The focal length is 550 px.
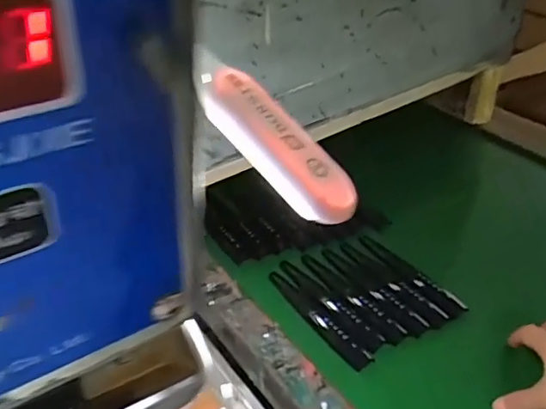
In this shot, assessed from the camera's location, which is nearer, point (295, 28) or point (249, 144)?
point (249, 144)

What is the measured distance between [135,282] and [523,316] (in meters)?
1.14

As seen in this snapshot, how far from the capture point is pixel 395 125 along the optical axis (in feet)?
3.84

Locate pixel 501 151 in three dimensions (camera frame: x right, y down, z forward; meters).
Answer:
(0.422, -0.098, 1.034)

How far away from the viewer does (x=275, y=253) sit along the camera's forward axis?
0.77 meters

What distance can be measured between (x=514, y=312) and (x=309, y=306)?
2.117ft

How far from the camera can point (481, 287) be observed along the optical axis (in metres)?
1.18

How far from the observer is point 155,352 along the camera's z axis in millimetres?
205

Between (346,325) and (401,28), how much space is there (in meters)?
0.45

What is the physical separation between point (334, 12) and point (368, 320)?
403 mm

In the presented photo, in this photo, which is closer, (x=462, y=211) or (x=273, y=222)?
(x=273, y=222)

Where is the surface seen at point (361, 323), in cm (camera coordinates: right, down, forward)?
(10.5, 14.1, 65.8)

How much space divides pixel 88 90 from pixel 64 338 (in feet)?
0.22

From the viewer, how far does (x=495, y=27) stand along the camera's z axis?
0.94 m

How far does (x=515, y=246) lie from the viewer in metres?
1.09

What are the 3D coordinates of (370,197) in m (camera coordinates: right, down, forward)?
(0.220, -0.017, 1.256)

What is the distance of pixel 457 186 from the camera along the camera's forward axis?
1.14 metres

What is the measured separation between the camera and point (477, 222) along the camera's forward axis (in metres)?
1.13

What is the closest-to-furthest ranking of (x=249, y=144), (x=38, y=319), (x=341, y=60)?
(x=38, y=319) → (x=249, y=144) → (x=341, y=60)

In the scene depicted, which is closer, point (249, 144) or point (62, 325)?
point (62, 325)

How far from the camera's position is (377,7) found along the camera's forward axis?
77.9cm

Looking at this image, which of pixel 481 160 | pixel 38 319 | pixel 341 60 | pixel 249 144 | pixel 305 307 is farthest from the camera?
pixel 481 160

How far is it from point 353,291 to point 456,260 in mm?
570
